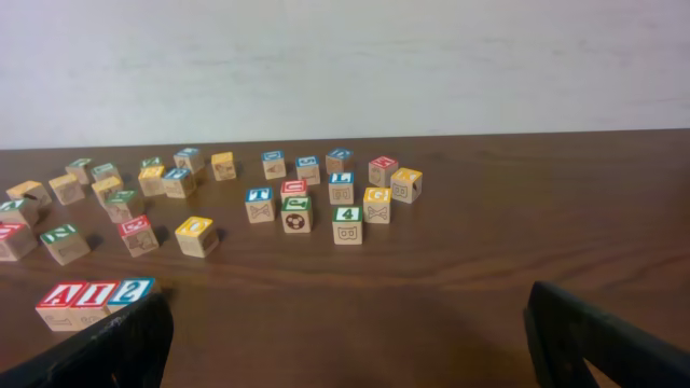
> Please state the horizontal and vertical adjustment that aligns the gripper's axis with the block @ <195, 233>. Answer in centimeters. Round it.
15 centimeters left, 12 centimeters down
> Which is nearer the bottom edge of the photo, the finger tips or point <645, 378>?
point <645, 378>
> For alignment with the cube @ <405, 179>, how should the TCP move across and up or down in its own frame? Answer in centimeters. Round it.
8 centimeters right, 9 centimeters down
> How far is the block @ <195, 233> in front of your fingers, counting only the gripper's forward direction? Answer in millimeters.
237 millimeters
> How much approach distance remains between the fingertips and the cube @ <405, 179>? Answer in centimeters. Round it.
32 centimeters
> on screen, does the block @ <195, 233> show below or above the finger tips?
above
